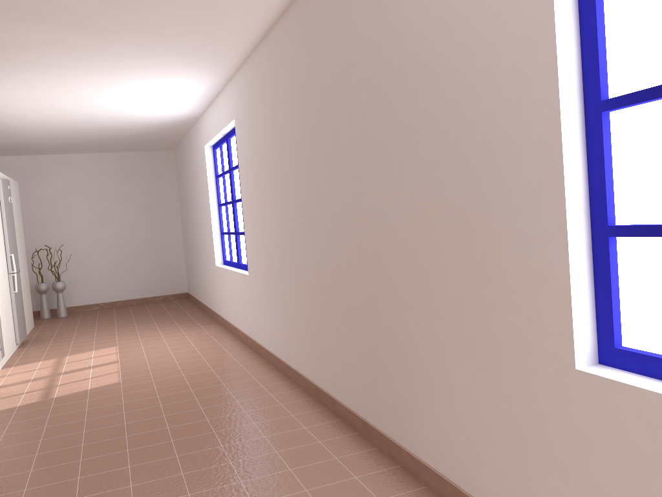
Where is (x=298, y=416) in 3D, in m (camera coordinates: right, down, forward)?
(-0.20, 1.02, 3.47)

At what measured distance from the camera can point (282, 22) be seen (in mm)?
3698

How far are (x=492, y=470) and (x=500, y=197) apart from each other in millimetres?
963

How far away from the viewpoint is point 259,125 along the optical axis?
4452mm

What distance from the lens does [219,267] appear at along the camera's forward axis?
6.69 m

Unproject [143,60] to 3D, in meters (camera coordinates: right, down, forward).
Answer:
(-1.44, -1.44, 4.41)

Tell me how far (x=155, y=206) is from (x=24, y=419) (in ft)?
19.7

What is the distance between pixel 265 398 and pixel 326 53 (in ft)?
7.37

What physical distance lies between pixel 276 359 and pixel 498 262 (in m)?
3.04

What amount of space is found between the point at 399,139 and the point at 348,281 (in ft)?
3.12

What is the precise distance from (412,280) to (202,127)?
504cm

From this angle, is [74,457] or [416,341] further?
[74,457]

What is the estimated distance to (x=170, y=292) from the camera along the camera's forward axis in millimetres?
9633

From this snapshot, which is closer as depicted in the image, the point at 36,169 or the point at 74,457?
the point at 74,457

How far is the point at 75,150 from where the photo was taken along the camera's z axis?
871cm

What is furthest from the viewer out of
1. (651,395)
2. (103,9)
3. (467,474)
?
(103,9)

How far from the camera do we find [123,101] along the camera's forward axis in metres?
5.74

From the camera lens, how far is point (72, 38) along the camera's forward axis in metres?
3.79

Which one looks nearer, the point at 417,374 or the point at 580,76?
the point at 580,76

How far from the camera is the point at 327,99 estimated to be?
311 cm

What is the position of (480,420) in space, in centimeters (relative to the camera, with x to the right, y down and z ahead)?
(54, 62, 206)

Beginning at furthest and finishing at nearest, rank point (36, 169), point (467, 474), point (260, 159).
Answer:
point (36, 169), point (260, 159), point (467, 474)

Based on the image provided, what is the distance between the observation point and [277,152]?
13.4ft
